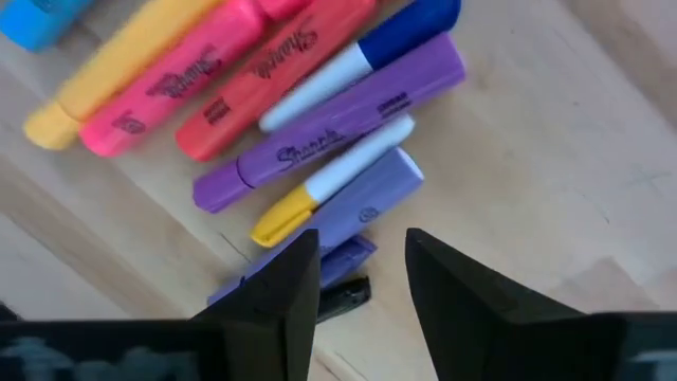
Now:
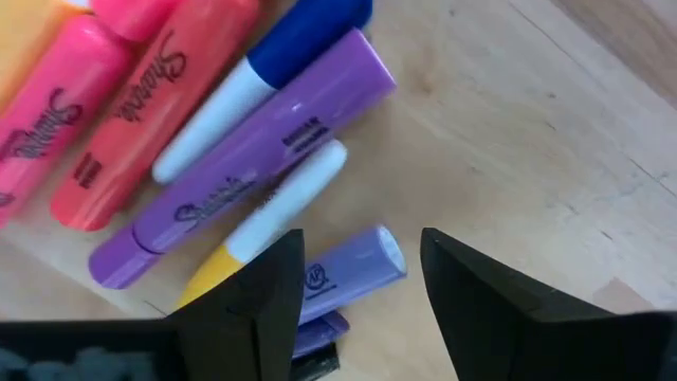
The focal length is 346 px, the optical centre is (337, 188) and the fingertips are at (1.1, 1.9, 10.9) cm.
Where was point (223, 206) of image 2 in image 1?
[315, 153]
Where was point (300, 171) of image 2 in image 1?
[374, 136]
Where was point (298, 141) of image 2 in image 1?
[387, 109]
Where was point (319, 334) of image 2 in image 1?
[352, 256]
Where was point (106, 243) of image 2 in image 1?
[211, 173]
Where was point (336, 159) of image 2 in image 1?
[405, 129]
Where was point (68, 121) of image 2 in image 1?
[208, 72]
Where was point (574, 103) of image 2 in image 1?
[595, 112]
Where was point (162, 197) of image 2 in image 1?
[264, 142]
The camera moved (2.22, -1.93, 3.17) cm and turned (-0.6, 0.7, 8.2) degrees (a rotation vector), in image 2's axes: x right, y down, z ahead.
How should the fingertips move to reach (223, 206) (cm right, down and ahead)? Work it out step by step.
In image 1: (315, 153)
Lens distortion: small
Without the rotation = (315, 153) rotated by (0.6, -0.7, -8.2) degrees = (306, 153)
Shift in x = 306 - 223 = 83 px
Pixels from centre = 306 - 337 = -31 px
Depth = (focal length * move right - pixels from centre * move ahead) / shift = (346 * 2.22 - (-31) * 3.17) / 83 = (768.12 - (-98.27)) / 83 = 866.39 / 83 = 10.4 cm
Right of the camera = (x - centre x) * depth / focal length = (223 - 337) * 10.4 / 346 = -3.4 cm
Down from the camera = (y - centre y) * depth / focal length = (206 - 188) * 10.4 / 346 = 0.5 cm
Offset = (right, down, depth) - fingertips = (-3.4, 0.5, 10.4) - (1.1, 1.9, 10.9) = (-4.5, -1.4, -0.5) cm
Is that point where the fingertips would close? maybe
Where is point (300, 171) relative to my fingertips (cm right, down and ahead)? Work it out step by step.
In image 1: (374, 136)
Lens distortion: small
Without the rotation = (374, 136) rotated by (0.6, -0.7, -8.2) degrees = (362, 128)
Shift in x = 362 - 300 = 62 px
Pixels from centre = 362 - 337 = 25 px
Depth = (focal length * move right - pixels from centre * move ahead) / shift = (346 * 2.22 - 25 * 3.17) / 62 = (768.12 - 79.25) / 62 = 688.87 / 62 = 11.1 cm
Right of the camera = (x - centre x) * depth / focal length = (300 - 337) * 11.1 / 346 = -1.2 cm
Down from the camera = (y - centre y) * depth / focal length = (171 - 188) * 11.1 / 346 = -0.5 cm
Offset = (right, down, depth) - fingertips = (-1.2, -0.5, 11.1) - (1.1, 1.9, 10.9) = (-2.3, -2.4, 0.2) cm
Is that point where the fingertips would close? no
